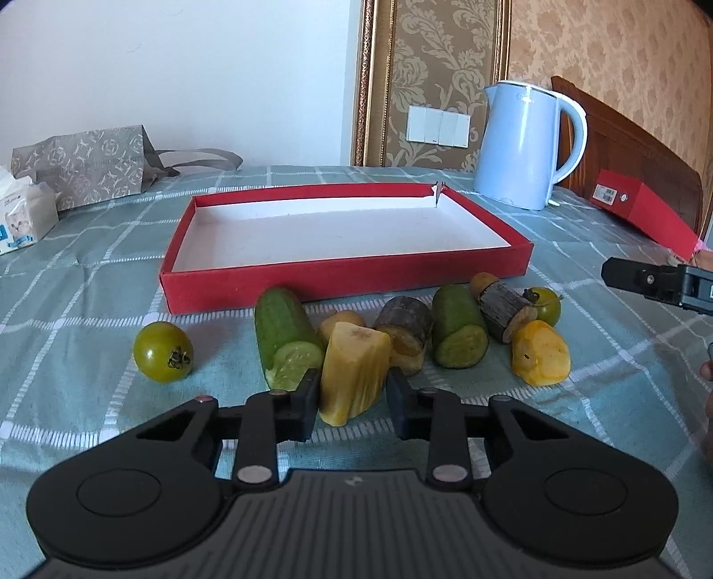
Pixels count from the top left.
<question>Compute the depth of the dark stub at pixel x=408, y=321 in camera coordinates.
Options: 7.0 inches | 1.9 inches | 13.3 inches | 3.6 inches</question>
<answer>7.0 inches</answer>
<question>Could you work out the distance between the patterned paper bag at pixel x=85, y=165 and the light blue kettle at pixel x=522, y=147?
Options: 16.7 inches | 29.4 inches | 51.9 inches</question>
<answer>29.4 inches</answer>
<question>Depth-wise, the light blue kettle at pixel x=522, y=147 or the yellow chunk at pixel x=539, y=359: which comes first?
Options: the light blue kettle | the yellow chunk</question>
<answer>the yellow chunk</answer>
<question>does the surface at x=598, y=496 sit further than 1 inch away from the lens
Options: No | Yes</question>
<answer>Yes</answer>
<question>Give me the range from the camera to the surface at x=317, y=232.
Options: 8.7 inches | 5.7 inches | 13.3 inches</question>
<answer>13.3 inches</answer>
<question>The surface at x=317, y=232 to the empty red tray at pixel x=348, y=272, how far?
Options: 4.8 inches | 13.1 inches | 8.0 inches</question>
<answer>4.8 inches</answer>
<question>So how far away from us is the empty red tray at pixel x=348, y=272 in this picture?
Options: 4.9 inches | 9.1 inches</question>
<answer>9.1 inches</answer>
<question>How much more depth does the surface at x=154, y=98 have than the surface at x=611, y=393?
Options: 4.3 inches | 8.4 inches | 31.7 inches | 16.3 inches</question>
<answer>16.3 inches</answer>
